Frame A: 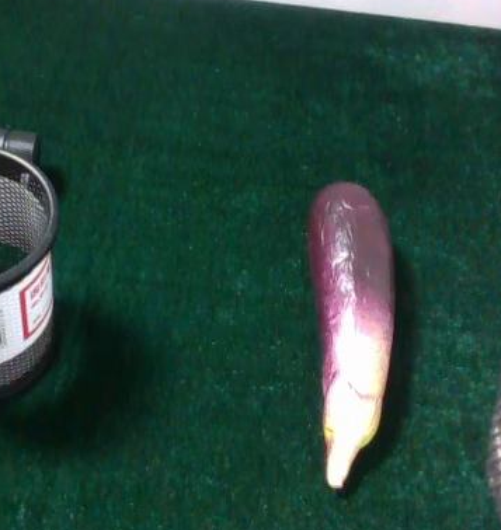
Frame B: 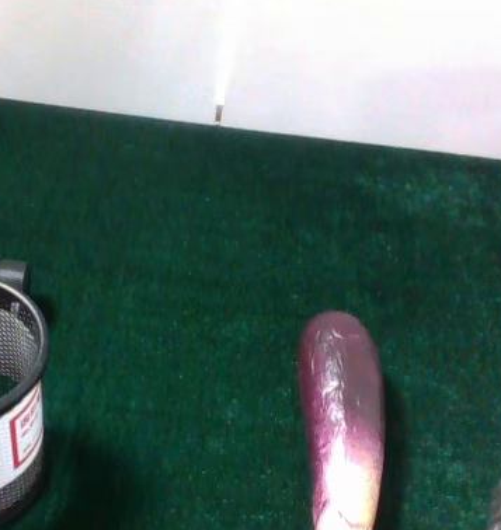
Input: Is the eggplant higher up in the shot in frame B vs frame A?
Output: No
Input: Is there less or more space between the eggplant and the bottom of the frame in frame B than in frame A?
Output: Less
